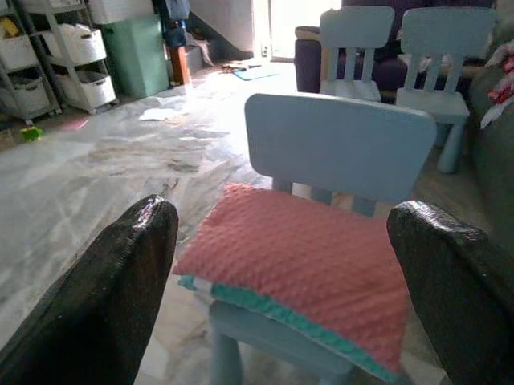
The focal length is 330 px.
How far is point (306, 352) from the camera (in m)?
0.600
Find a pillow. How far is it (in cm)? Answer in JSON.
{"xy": [305, 265], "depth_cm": 54.5}
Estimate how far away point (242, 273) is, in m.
0.576
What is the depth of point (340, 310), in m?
0.516
